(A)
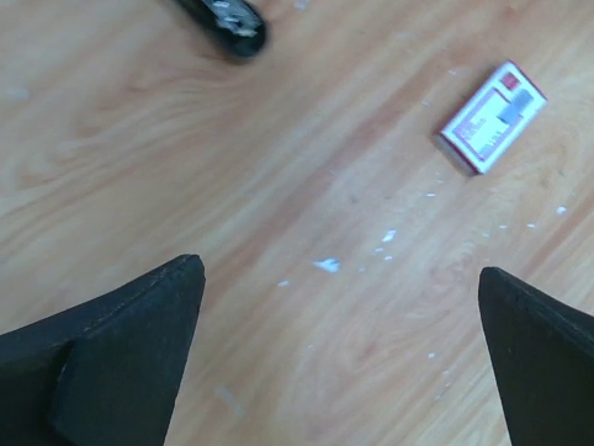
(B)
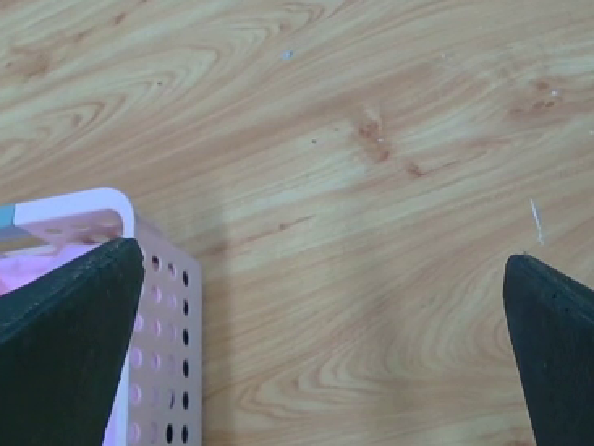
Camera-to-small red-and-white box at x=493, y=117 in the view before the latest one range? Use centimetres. About 29.2 centimeters from the camera.
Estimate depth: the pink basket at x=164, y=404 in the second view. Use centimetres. 28.6 centimeters.
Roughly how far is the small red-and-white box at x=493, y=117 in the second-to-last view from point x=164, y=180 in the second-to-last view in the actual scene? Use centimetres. They're about 20.2 centimeters apart.
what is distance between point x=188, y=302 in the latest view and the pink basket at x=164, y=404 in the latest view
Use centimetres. 5.6 centimeters or so.
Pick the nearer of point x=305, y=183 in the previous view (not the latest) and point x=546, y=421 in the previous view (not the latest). It looks like point x=546, y=421 in the previous view (not the latest) is nearer.
